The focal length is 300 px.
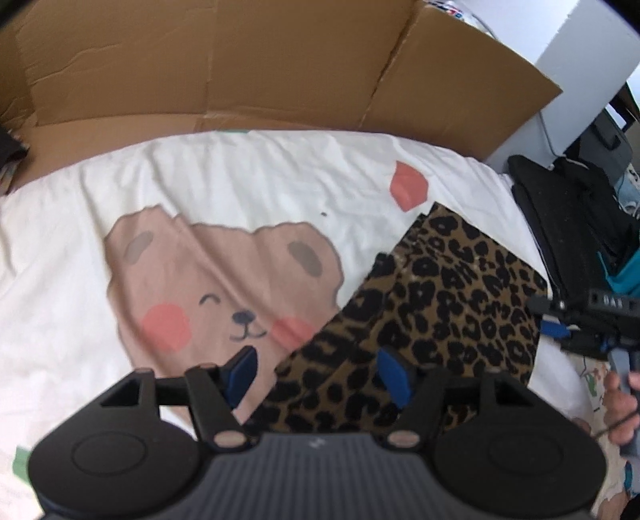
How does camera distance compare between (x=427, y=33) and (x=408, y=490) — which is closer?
(x=408, y=490)

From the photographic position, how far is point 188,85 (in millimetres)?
274

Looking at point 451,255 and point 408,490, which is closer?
point 408,490

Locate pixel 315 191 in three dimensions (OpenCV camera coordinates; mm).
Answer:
(-6, -86, 292)

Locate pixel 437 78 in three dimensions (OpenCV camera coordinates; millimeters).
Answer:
(157, -268, 313)

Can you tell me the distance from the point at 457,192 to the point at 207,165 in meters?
0.300

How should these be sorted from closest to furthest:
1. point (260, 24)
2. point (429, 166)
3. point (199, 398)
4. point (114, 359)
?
point (199, 398) → point (114, 359) → point (260, 24) → point (429, 166)

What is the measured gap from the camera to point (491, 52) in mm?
265

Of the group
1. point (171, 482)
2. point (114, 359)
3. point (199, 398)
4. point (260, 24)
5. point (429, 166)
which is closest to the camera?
point (171, 482)

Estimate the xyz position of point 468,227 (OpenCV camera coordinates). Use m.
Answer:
(0.173, -0.057, 0.317)

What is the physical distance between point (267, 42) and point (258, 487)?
1.225 ft

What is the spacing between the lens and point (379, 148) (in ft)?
1.146

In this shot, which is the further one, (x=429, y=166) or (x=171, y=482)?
(x=429, y=166)

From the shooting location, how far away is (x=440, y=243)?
0.298 metres

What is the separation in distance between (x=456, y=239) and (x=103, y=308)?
348 mm

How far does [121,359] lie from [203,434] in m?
0.160

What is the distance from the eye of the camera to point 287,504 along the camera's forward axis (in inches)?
1.55

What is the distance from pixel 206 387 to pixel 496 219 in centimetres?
39.5

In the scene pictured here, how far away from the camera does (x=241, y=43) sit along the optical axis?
24.8 cm

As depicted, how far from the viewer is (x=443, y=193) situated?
1.099ft

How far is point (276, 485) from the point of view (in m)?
0.044

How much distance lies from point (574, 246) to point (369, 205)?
39.9 centimetres

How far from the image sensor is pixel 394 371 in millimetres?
112
